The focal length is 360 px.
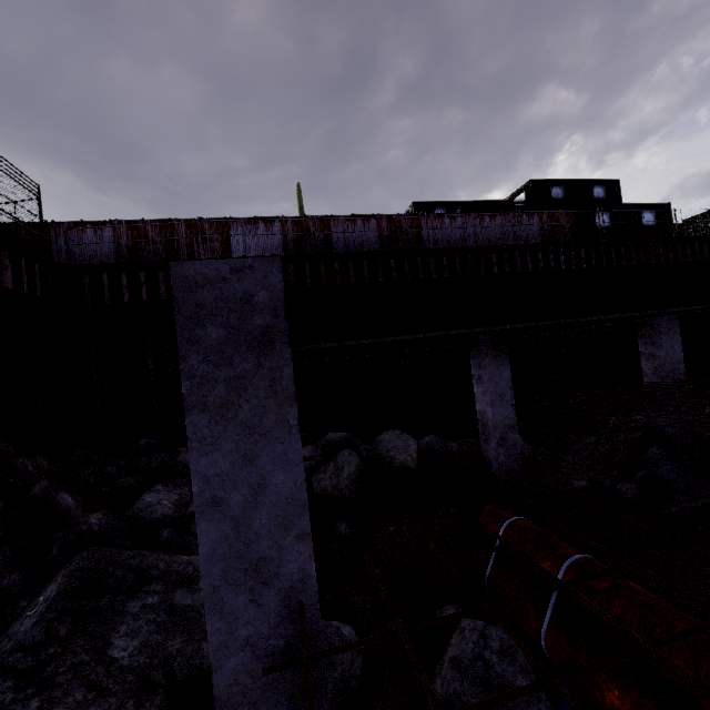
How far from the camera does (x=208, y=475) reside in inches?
76.6

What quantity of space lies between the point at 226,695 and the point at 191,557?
441 cm

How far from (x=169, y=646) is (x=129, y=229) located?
1338 cm

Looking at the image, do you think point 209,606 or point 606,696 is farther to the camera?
point 606,696

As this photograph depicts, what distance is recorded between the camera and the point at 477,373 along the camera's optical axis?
27.0 feet

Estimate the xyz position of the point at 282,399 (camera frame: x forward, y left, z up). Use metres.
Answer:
(2.05, 0.42, -0.26)

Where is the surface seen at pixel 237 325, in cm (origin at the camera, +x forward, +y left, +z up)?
(202, 67, 17)

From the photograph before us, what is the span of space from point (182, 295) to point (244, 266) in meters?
0.37

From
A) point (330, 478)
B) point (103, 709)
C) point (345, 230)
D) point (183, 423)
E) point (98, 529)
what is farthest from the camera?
point (345, 230)

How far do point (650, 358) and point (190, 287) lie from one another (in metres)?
11.3

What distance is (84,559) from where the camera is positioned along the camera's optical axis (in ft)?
15.9

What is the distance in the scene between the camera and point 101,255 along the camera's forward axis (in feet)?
42.0

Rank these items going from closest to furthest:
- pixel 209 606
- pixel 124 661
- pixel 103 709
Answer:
pixel 209 606, pixel 103 709, pixel 124 661

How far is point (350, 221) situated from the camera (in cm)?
1484

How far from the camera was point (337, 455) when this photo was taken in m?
8.09

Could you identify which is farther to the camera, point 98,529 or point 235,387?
point 98,529

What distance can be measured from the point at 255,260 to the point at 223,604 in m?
1.91

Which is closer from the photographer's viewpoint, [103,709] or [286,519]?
[286,519]

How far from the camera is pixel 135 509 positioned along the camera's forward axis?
677 cm

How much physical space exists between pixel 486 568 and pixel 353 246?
40.1ft

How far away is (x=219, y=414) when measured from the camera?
197 centimetres

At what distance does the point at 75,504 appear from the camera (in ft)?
21.3

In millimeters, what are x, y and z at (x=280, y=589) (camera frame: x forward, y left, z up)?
(1995, 421, -1319)
